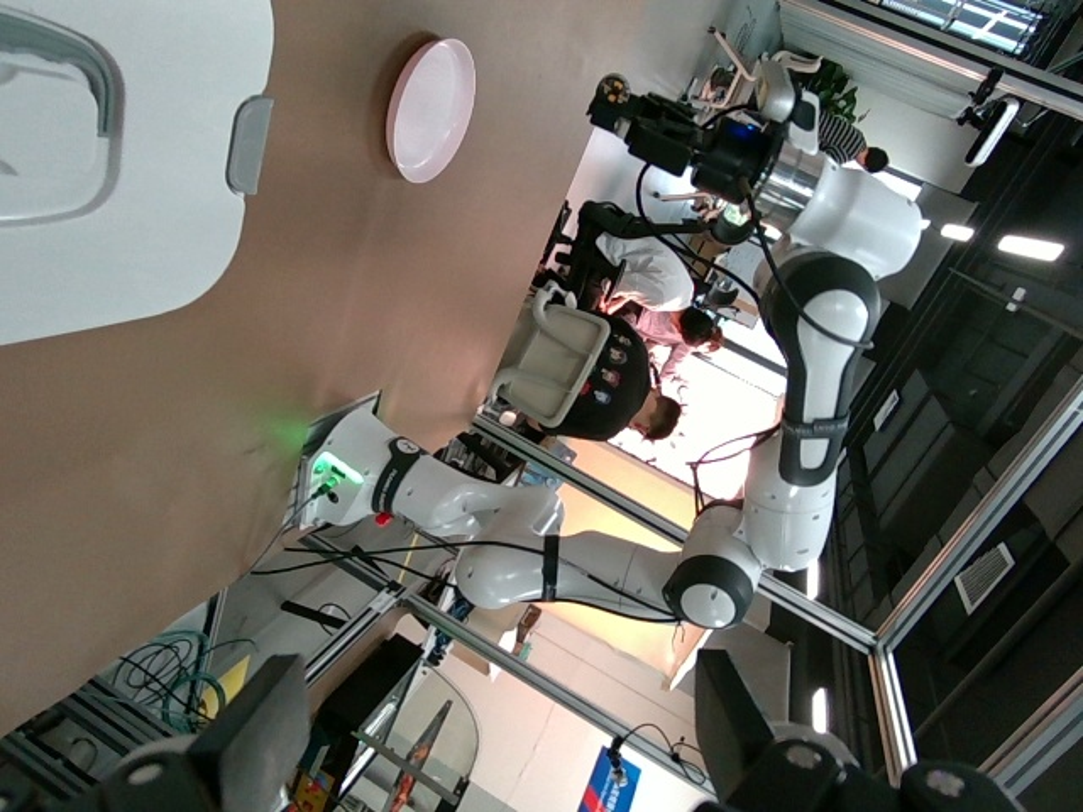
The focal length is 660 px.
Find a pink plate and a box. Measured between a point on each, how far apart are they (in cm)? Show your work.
Pink plate: pixel (434, 105), depth: about 85.4 cm
Box: pixel (102, 170), depth: about 35.3 cm
Gap in the image plane: about 28.6 cm
Depth gap = 85.4 - 35.3 = 50.1 cm
Distance = sqrt(gap in the image plane^2 + depth gap^2) = sqrt(28.6^2 + 50.1^2) = 57.7 cm
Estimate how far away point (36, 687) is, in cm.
71.3
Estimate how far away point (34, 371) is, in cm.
53.2
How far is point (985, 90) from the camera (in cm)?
110.9
